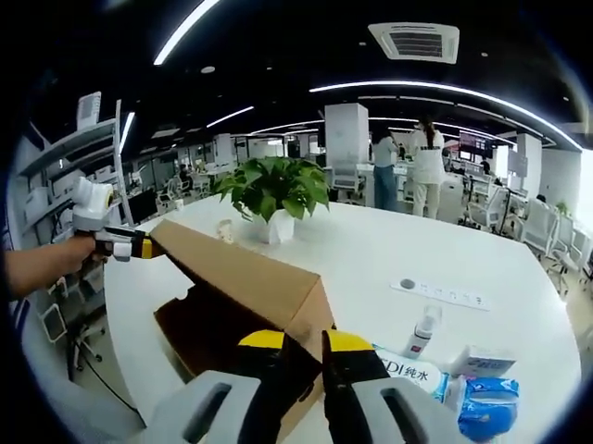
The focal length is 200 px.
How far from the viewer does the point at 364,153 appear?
515.2cm

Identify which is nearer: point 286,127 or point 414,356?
point 414,356

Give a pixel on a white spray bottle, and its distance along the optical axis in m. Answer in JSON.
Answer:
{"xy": [424, 333], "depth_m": 0.211}

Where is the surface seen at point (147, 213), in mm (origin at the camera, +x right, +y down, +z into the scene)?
(-2003, -311, 1861)

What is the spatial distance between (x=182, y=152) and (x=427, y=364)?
7.320 meters

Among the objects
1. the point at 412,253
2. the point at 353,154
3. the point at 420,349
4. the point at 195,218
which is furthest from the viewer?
the point at 353,154

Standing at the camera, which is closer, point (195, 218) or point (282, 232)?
point (282, 232)

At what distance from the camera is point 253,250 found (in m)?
0.650

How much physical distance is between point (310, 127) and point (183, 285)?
609.2 centimetres

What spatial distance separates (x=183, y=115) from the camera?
3.768 m

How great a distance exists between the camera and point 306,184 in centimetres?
57.9

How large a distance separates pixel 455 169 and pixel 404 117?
92.09 inches

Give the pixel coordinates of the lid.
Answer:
[250, 273]

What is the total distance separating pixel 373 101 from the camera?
433.1cm

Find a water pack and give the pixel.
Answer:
(408,370)

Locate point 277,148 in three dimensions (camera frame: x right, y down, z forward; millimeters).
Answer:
(-954, -2944, 5925)

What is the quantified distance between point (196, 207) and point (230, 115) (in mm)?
4873

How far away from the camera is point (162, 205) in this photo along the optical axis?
3.920m

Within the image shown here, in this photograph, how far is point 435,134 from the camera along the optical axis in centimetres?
180.8

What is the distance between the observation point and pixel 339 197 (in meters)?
3.610
